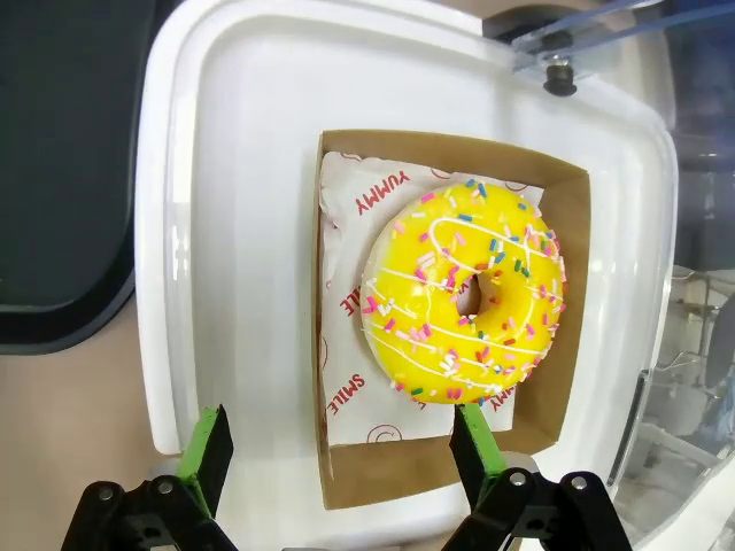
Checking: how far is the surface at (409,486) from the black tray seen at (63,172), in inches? Roughly 7.6 in in a straight line.
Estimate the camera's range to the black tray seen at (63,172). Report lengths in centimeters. Roughly 12.4 cm from the viewpoint.
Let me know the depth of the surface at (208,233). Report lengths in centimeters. The surface at (208,233) sits about 14.2 cm away.
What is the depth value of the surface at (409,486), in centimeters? That's 16.7 cm.
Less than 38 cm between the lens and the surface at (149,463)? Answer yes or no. yes
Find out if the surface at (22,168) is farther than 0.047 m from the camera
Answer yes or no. yes
